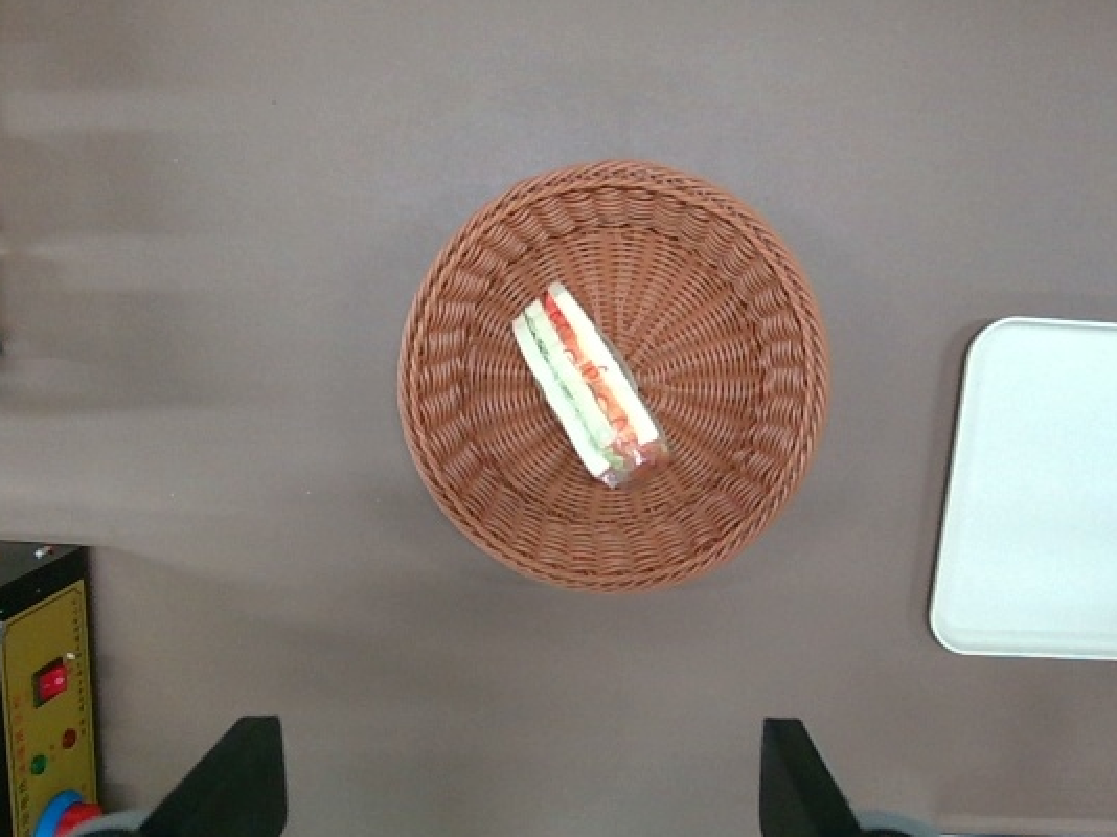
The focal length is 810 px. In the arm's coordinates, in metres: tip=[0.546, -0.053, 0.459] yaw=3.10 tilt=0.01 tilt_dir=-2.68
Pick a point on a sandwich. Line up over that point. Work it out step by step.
Sandwich: pixel (586, 383)
Going straight down, the gripper lands at: (565, 445)
Offset right in the image: about 0.016 m
Offset up in the image: about 0.049 m
Image right, in the arm's axes = (cos(yaw), sin(yaw)) = (cos(3.10), sin(3.10)) = (-0.999, 0.042)
Image up, in the arm's axes = (-sin(yaw), cos(yaw)) = (-0.042, -0.999)
Move = offset right * image right + offset up * image up = 0.016 * (-0.999, 0.042) + 0.049 * (-0.042, -0.999) = (-0.018, -0.048) m
New position = tip + move = (0.546, -0.053) + (-0.018, -0.048) = (0.528, -0.101) m
Distance to move = sqrt((-0.018)^2 + (-0.048)^2) = 0.051 m
Lined up before moving (within 0.02 m)? 0.051 >= 0.02, so no
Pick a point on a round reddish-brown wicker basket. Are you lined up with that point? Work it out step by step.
Round reddish-brown wicker basket: pixel (480, 461)
Going straight down, the gripper lands at: (565, 445)
Offset right in the image: about -0.064 m
Offset up in the image: about -0.012 m
Image right, in the arm's axes = (cos(yaw), sin(yaw)) = (cos(3.10), sin(3.10)) = (-0.999, 0.042)
Image up, in the arm's axes = (-sin(yaw), cos(yaw)) = (-0.042, -0.999)
Move = offset right * image right + offset up * image up = -0.064 * (-0.999, 0.042) + (-0.012) * (-0.042, -0.999) = (0.064, 0.009) m
New position = tip + move = (0.546, -0.053) + (0.064, 0.009) = (0.610, -0.044) m
Distance to move = sqrt(0.064^2 + 0.009^2) = 0.065 m
Lined up (within 0.02 m)? 0.065 >= 0.02, so no
